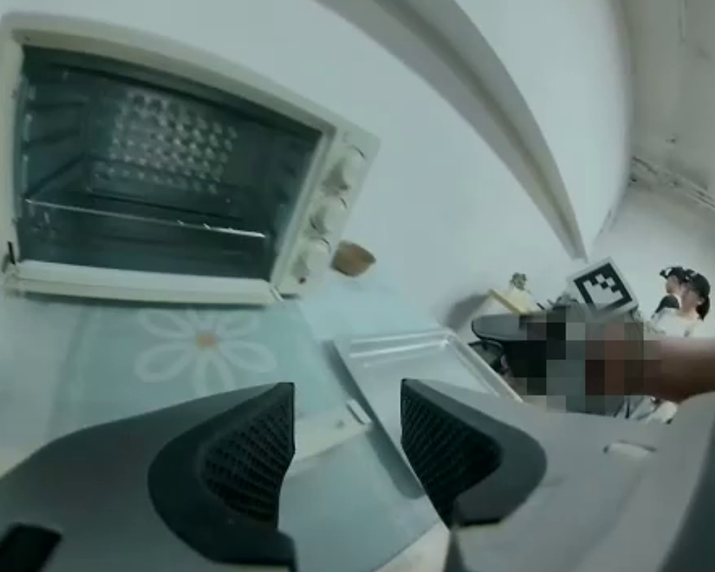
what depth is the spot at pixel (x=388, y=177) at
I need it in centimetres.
Maybe 75 centimetres.
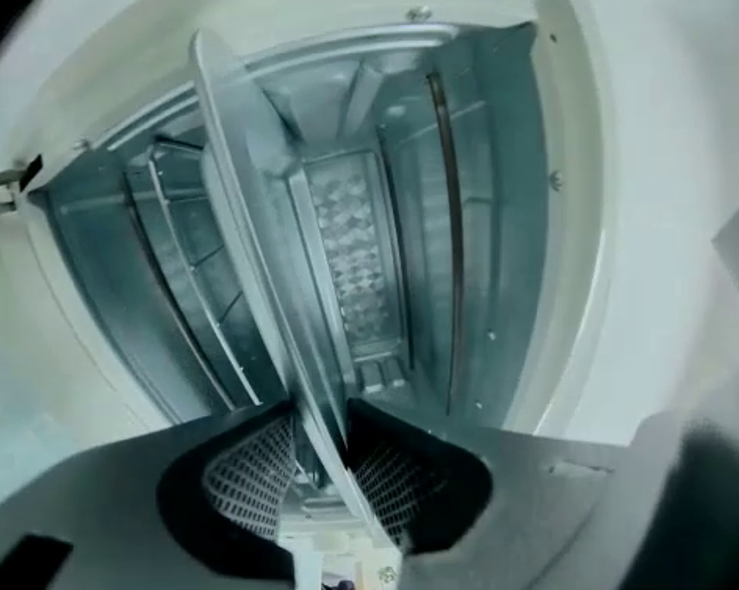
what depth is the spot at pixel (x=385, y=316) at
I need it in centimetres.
Maybe 37 centimetres.
